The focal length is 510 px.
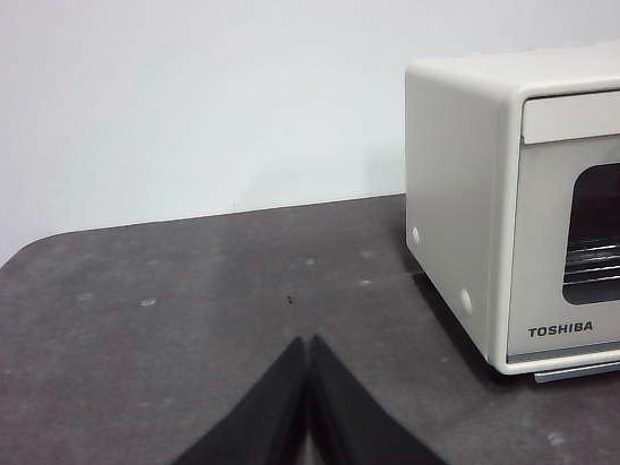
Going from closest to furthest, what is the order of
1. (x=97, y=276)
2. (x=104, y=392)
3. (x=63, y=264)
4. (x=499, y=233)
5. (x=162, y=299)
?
(x=499, y=233)
(x=104, y=392)
(x=162, y=299)
(x=97, y=276)
(x=63, y=264)

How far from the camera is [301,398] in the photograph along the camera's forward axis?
10.4cm

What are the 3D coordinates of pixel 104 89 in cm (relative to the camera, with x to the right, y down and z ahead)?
(-27.2, -18.9, 68.1)

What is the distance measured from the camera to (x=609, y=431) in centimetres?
31.2

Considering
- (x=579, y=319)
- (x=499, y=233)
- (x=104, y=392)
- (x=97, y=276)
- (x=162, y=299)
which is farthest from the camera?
(x=97, y=276)

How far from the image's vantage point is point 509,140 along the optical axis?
27.6 centimetres

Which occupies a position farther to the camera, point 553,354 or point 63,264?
point 63,264

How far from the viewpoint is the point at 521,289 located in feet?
1.022

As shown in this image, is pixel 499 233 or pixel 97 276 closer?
pixel 499 233

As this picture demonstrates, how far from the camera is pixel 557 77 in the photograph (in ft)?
0.901

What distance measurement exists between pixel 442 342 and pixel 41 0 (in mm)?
618

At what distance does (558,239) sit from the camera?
0.986 feet

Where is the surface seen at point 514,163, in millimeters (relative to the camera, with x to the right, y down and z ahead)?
(111, -38, 280)

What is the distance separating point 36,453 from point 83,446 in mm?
29

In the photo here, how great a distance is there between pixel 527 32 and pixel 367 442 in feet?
2.475

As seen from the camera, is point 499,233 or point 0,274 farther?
point 0,274

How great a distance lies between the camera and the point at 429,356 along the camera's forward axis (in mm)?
397

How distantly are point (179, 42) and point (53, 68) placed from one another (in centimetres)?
16.5

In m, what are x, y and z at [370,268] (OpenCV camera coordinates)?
(0.065, 0.039, 0.549)

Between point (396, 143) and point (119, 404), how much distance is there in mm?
522

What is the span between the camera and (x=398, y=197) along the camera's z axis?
76.1 cm

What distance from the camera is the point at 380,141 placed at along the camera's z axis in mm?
743

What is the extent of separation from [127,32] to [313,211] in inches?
13.35
